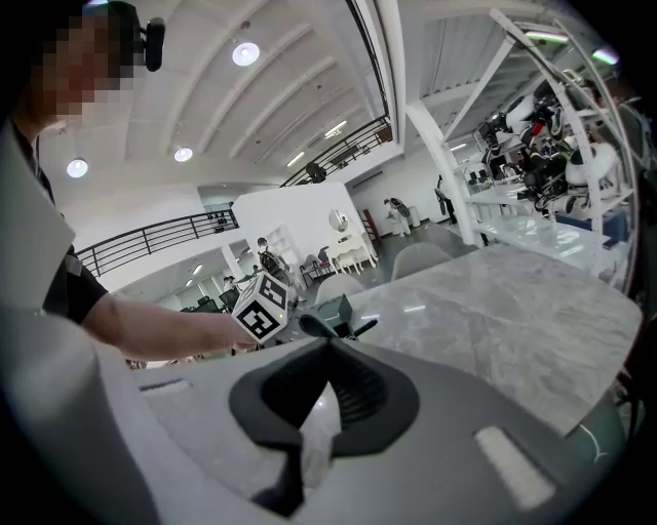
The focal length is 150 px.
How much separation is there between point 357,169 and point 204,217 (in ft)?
18.182

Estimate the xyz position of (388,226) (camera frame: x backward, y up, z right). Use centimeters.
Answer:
(-583.2, 140.5, 236.7)

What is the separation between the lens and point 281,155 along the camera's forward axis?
7.239m

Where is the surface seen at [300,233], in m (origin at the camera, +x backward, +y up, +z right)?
(-4.397, 0.817, -0.829)

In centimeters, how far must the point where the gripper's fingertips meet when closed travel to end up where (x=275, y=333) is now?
14.2

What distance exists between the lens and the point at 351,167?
4.609 metres

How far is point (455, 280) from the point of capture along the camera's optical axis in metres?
0.461

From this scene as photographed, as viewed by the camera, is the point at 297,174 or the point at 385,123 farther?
the point at 297,174

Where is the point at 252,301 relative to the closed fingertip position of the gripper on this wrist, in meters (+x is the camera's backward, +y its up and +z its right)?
(-0.100, -0.006, -0.104)

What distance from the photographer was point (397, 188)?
5.200 metres

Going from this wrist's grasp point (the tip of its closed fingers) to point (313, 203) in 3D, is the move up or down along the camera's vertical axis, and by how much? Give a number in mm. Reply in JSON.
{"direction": "up", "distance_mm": 1590}

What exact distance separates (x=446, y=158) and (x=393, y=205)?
3010mm

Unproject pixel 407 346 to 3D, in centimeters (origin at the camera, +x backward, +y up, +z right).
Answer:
(-33.4, -21.2, 19.5)

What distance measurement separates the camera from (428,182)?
15.495ft

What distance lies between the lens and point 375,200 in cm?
565.3

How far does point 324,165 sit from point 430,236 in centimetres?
438.8

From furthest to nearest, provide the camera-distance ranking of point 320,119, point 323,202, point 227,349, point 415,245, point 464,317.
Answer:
point 320,119, point 323,202, point 415,245, point 464,317, point 227,349

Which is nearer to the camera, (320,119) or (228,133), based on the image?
(228,133)

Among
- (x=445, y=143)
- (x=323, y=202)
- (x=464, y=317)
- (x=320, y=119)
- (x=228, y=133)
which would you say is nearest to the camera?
(x=464, y=317)

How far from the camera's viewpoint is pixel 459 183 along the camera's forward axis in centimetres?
174.1

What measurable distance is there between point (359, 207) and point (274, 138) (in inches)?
202.75

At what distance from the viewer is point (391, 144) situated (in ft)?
12.807

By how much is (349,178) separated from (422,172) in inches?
108.48

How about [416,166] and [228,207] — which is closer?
[416,166]

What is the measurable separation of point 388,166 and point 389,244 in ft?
9.864

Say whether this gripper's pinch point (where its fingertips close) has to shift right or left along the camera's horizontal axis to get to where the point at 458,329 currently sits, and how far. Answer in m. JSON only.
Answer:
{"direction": "right", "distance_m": 0.315}

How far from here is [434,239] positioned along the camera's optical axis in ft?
10.667
